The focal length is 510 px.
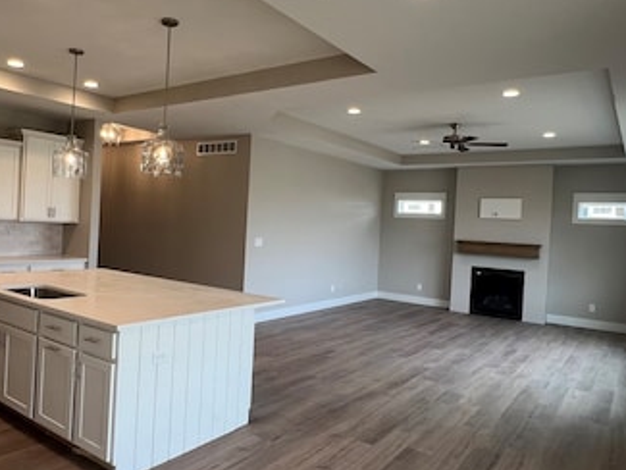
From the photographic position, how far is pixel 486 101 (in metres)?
5.30

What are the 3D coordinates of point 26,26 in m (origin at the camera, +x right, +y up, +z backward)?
(-2.08, 1.51, -3.46)

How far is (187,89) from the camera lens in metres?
4.98

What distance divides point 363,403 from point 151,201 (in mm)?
4944

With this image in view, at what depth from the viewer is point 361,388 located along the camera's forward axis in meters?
4.61

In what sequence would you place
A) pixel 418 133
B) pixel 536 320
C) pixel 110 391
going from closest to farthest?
pixel 110 391
pixel 418 133
pixel 536 320

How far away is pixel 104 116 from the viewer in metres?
5.71

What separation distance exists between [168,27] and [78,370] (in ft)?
7.74

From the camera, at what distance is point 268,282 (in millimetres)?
7186

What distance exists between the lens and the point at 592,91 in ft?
15.9

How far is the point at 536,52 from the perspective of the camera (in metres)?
3.39

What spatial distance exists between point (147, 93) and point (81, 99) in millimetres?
731

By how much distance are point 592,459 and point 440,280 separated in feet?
20.1

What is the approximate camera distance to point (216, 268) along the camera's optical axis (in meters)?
6.95

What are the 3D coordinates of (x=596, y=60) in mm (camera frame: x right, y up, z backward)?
(1781, 1117, -3510)

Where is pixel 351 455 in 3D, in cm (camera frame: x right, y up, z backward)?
(22, -137, -324)

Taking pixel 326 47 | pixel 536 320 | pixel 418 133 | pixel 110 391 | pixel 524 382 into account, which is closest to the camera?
pixel 110 391

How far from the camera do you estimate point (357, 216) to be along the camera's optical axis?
370 inches

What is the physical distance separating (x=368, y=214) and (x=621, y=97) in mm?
5713

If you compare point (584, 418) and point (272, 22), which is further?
point (584, 418)

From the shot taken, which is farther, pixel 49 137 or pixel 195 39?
pixel 49 137

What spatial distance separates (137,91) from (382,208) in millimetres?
6000

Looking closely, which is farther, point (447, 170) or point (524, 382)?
point (447, 170)
